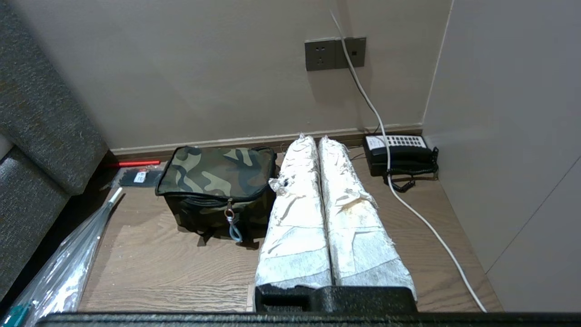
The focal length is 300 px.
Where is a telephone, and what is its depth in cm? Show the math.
Pixel: (414, 159)
Edge pixels: (367, 163), (436, 163)
Apparent size = 436 - 367 = 69 px
Actual size ≈ 21.7 cm
Depth = focal length * actual size / apparent size = 300 * 21.7 / 69 = 94.3 cm
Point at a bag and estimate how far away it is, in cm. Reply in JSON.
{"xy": [216, 192], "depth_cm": 77.8}
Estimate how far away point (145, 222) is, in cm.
94.5
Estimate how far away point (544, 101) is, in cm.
51.7
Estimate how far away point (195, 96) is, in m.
0.953
